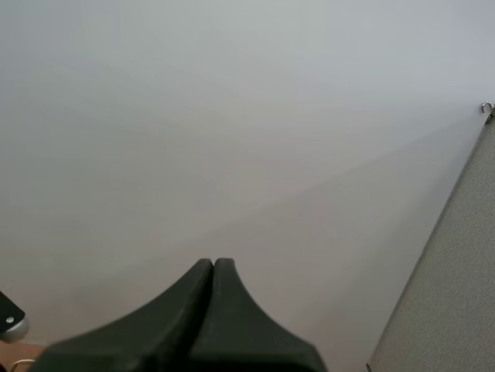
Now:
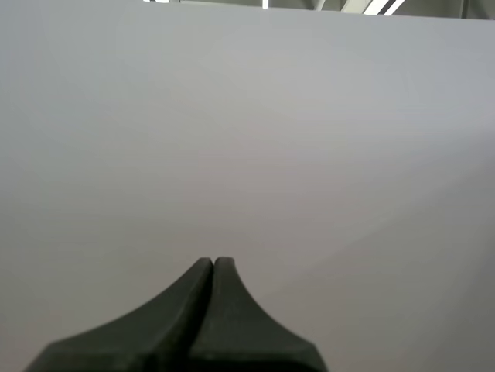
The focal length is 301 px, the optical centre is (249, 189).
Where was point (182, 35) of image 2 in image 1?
out of view
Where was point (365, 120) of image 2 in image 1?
[330, 70]
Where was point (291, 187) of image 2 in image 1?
[244, 132]
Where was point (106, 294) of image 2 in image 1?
[46, 218]
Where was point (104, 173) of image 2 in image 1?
[33, 90]
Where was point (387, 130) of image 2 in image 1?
[350, 85]
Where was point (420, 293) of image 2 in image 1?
[348, 239]
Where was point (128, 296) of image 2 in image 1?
[69, 222]
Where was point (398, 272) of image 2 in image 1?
[333, 220]
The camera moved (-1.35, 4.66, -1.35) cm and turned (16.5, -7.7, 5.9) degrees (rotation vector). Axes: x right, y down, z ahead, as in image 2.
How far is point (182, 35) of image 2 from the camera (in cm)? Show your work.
Match in image 1: out of view, so can't triangulate
Estimated depth ≈ 45.1 cm
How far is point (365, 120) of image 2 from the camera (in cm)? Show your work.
Match in image 1: (330, 70)
Lens distortion: small
Without the rotation = (330, 70) rotated by (-16.5, 7.7, -5.9) degrees = (360, 150)
Disparity in y = 150 - 120 = 30 px
Pixels from centre = 150 - 189 = -39 px
Depth = (focal length × move down - pixels from centre × move ahead) / disparity = (301 × 4.66 - (-39) × (-1.35)) / 30 = (1402.66 - 52.65) / 30 = 1350.01 / 30 = 45.0 cm
